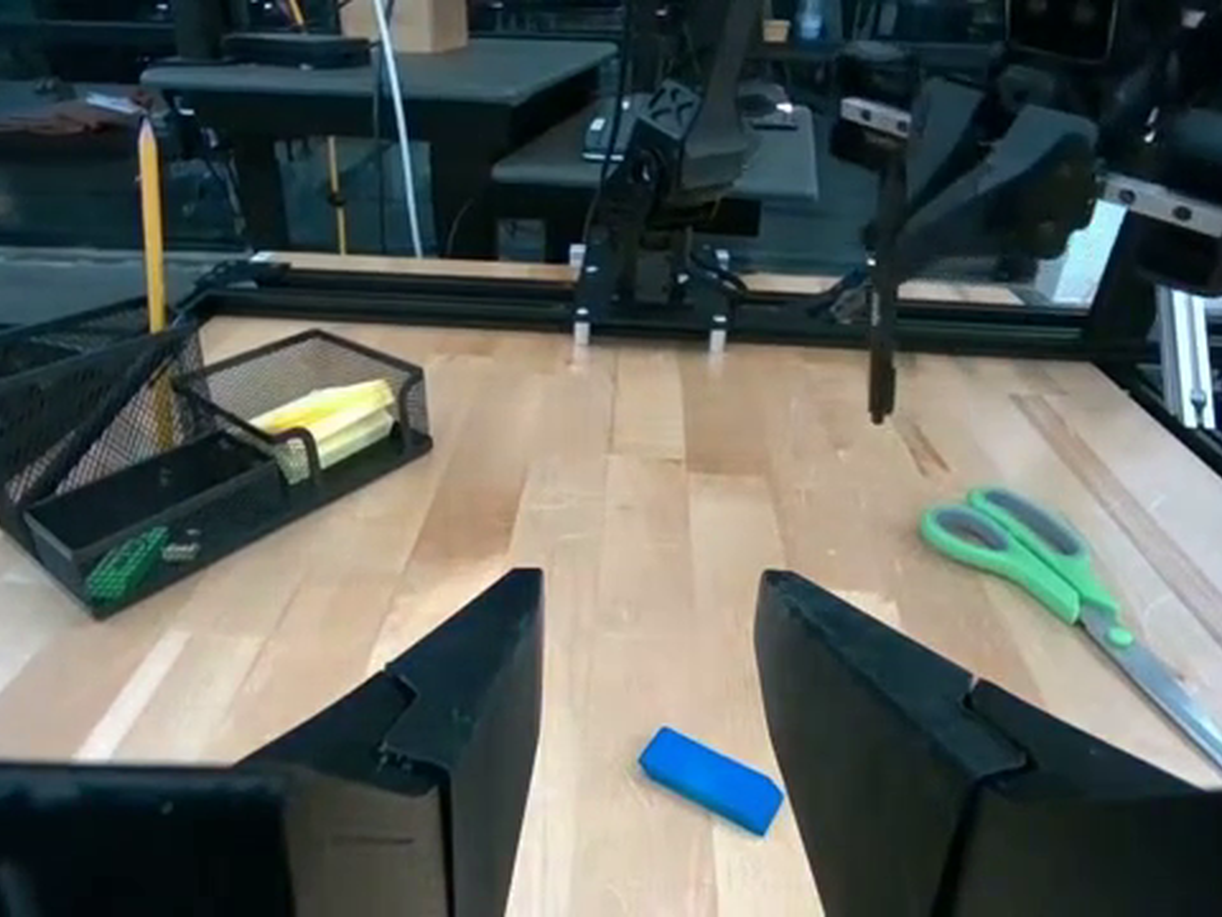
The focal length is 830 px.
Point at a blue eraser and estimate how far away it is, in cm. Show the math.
Location: (714, 780)
Opposite edges: (644, 746), (776, 812)
Size in pixels = √((776 - 644)² + (812 - 746)²) = 148 px
True size ≈ 5.1 cm
Distance from the camera = focal length · true size / size in pixels = 830 · 5.1 / 148 = 28.6 cm
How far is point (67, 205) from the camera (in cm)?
328.7
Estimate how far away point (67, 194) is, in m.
3.272
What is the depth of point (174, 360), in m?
0.417
